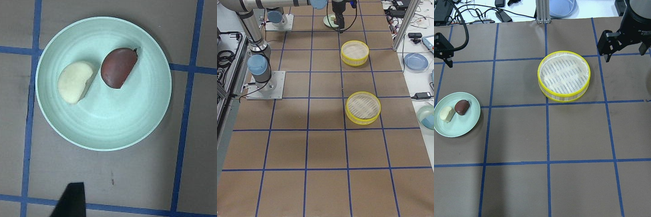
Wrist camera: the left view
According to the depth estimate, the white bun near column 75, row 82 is 43.7 centimeters from the camera.
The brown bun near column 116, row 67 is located 29.2 centimeters from the end effector's fingertips.
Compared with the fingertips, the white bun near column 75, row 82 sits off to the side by 12.2 centimeters left.
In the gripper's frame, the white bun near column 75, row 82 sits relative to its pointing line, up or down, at 2.2 centimeters up.
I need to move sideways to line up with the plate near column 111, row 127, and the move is 7.8 centimeters left.
